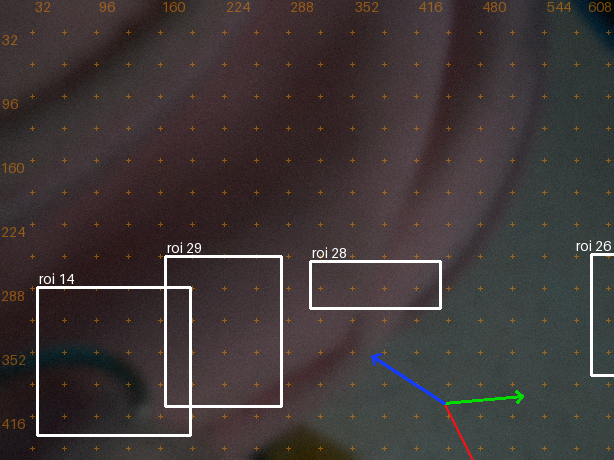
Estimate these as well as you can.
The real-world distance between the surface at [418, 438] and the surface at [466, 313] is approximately 64 mm.
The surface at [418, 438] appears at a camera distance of 215 mm.
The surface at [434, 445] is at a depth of 219 mm.
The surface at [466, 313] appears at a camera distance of 260 mm.
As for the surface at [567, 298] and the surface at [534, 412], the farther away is the surface at [567, 298].
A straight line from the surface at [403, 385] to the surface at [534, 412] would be 71 mm long.
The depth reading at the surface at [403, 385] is 222 mm.
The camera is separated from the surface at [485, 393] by 245 mm.
